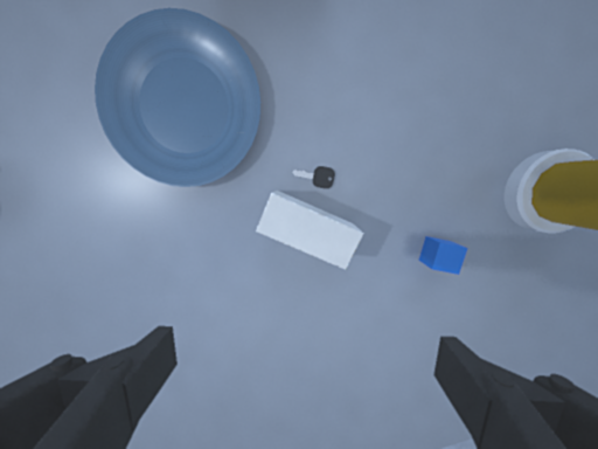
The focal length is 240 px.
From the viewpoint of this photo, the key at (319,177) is 0.272 m away.
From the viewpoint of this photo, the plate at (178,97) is 0.259 m away.
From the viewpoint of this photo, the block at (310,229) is 0.230 m away.
